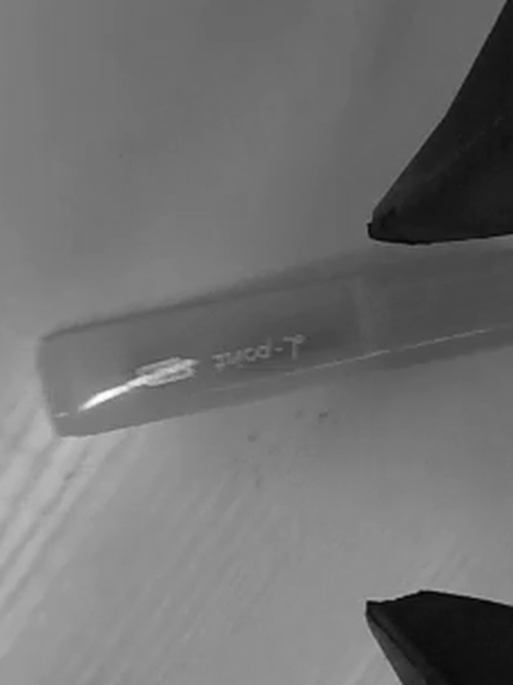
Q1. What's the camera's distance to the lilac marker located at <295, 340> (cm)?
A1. Close to 20.6 centimetres.

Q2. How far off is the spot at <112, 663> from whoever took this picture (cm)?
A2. Close to 21.8 centimetres.

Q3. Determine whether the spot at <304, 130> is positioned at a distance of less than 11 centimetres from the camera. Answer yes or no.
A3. no

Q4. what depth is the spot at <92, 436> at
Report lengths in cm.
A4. Looks like 21.4 centimetres.

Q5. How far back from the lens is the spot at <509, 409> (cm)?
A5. Looks like 23.1 centimetres.

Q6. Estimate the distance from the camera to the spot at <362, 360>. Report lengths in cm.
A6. Depth: 21.1 centimetres.

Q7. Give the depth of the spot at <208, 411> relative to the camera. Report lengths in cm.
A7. About 21.8 centimetres.

